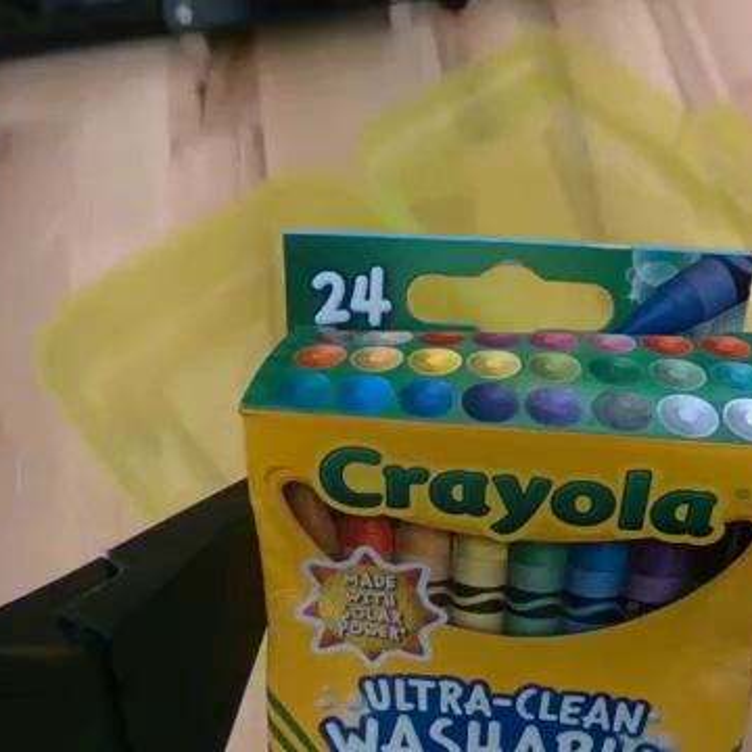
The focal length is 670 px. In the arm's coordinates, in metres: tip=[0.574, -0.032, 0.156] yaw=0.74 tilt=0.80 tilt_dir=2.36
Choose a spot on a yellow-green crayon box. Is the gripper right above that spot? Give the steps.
Yellow-green crayon box: at (521, 502)
Spot straight below the gripper: (520, 491)
Gap right in the image ≈ -0.002 m
Gap up in the image ≈ -0.010 m
Image right, in the arm's axes = (cos(yaw), sin(yaw)) = (cos(0.74), sin(0.74)) = (0.738, 0.674)
Image up, in the arm's axes = (-sin(yaw), cos(yaw)) = (-0.674, 0.738)
Move = gap right * image right + gap up * image up = -0.002 * (0.738, 0.674) + (-0.010) * (-0.674, 0.738) = (0.005, -0.009) m
Target = tip + move = (0.574, -0.032) + (0.005, -0.009) = (0.579, -0.041) m
Distance to move = sqrt(0.005^2 + (-0.009)^2) = 0.010 m
Lined up (within 0.02 m)? 0.010 < 0.02, so yes
